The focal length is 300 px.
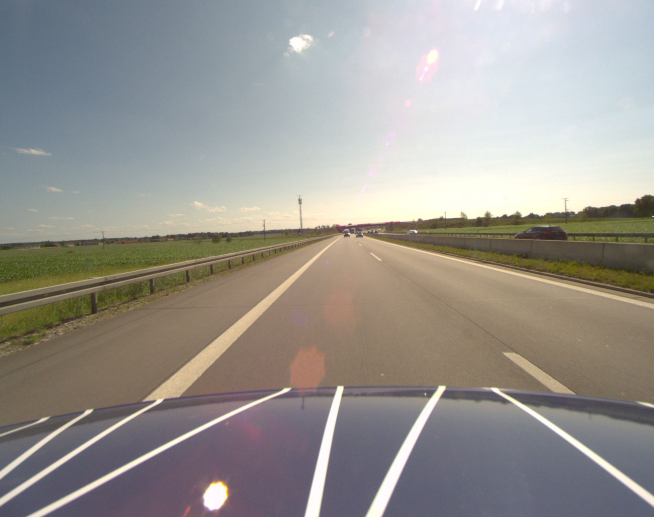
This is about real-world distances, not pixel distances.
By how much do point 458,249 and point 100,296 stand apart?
18.8 m

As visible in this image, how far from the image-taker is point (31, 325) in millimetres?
14613

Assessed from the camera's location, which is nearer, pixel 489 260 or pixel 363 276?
pixel 363 276

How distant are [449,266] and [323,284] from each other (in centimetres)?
640

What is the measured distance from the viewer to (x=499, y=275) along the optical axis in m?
10.1

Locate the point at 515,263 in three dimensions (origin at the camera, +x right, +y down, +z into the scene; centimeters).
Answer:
(786, 18, 1217)

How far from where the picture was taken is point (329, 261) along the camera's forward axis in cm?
1715

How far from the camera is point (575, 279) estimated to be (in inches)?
334

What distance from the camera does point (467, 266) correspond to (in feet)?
42.3

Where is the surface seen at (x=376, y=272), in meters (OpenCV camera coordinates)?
(1.97, 0.54, 11.89)

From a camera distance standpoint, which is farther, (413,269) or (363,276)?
(413,269)

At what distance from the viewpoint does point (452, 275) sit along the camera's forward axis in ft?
35.1

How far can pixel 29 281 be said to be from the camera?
3310 cm

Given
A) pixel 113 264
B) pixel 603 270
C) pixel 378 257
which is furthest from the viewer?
pixel 113 264

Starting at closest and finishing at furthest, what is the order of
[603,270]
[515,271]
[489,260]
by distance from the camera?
[603,270] → [515,271] → [489,260]

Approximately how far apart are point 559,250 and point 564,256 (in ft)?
0.95

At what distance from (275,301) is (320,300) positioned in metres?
1.16

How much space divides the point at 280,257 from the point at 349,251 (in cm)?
597

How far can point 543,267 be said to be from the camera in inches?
418

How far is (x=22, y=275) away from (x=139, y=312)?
45.9 m

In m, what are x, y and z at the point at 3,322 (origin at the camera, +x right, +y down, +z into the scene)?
(-4.89, 0.95, 4.88)

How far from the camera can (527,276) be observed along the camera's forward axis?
10162 millimetres

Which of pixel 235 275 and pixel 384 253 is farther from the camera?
pixel 384 253
